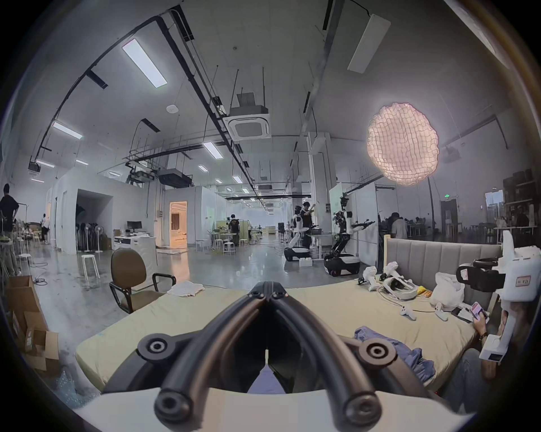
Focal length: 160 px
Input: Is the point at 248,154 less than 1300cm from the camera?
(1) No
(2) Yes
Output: (2)
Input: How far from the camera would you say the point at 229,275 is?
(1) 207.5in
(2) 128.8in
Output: (2)
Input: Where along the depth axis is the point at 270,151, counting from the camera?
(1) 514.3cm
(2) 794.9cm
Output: (2)
